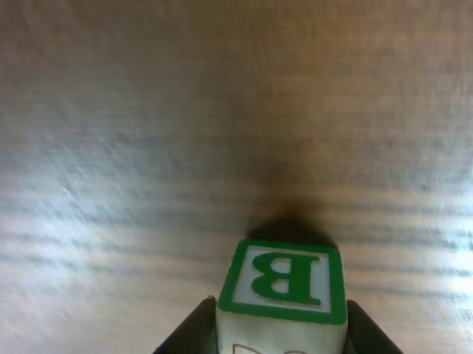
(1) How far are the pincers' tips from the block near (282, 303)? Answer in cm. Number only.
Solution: 1.6
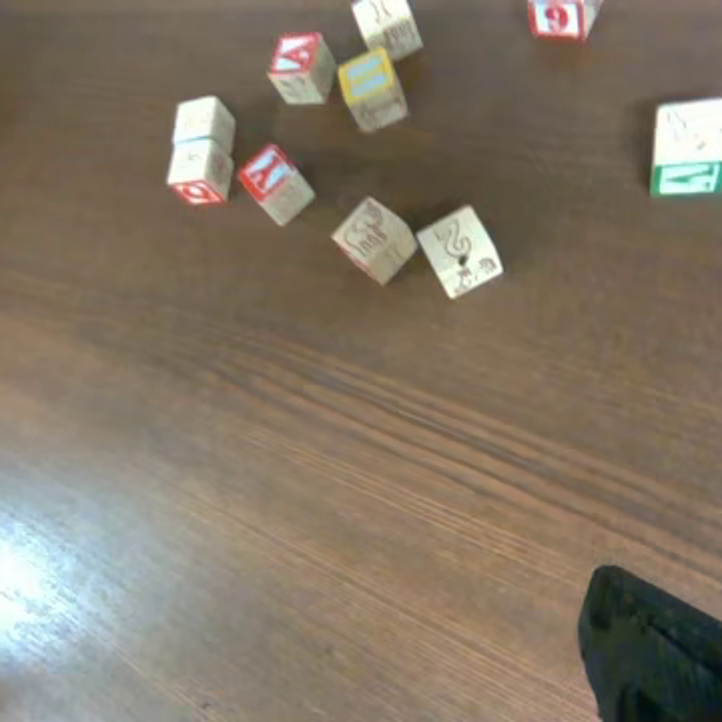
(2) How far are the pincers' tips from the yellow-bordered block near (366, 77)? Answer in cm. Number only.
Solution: 35.2
